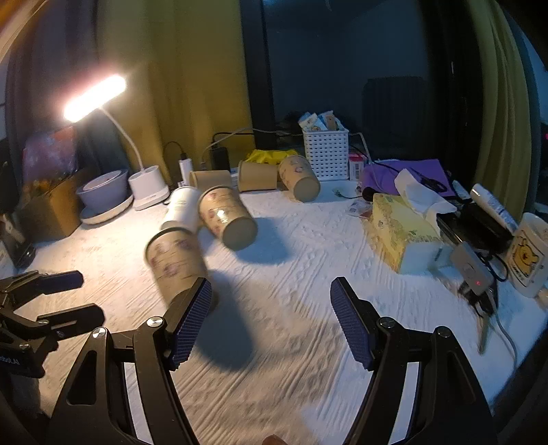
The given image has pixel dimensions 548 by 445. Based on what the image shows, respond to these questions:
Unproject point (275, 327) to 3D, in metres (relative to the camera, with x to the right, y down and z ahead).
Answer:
(0.004, 0.095, 0.180)

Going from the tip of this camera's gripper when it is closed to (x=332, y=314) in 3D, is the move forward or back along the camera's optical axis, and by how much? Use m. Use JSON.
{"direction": "forward", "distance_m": 0.053}

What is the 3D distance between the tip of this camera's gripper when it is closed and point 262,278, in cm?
11.1

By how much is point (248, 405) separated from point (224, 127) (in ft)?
1.702

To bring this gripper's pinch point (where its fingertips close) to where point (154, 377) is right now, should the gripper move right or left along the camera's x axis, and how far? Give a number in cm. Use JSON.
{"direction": "left", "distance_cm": 3.6}

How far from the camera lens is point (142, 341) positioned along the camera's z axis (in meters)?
0.058

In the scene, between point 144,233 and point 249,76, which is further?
point 249,76

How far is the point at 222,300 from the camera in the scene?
213 mm

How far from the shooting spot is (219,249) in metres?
0.294

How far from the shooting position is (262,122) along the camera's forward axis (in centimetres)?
50.3

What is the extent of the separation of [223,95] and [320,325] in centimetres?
48.6

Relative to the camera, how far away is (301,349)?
157 millimetres

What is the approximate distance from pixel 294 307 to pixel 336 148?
14.06 inches

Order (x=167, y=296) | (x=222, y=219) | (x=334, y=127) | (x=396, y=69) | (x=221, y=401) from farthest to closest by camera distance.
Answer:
(x=396, y=69), (x=334, y=127), (x=222, y=219), (x=167, y=296), (x=221, y=401)

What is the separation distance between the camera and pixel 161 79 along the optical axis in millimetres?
369

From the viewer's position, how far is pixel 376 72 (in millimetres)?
536

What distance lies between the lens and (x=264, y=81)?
46.4cm

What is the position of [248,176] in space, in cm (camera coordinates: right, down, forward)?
(-4.6, -9.9, 42.6)

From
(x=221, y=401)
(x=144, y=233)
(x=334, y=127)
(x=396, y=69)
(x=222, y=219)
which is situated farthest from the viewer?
(x=396, y=69)

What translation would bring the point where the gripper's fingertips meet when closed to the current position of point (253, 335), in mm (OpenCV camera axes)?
(-17, 64, 45)

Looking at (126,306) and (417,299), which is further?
(126,306)

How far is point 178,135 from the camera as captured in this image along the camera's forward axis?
1.537ft

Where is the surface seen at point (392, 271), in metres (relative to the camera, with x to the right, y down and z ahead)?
(0.141, 0.055, 0.212)

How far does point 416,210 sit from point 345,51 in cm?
60.0

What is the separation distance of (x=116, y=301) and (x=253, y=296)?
0.184 m

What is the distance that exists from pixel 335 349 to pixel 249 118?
495 mm

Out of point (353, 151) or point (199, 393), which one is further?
point (353, 151)
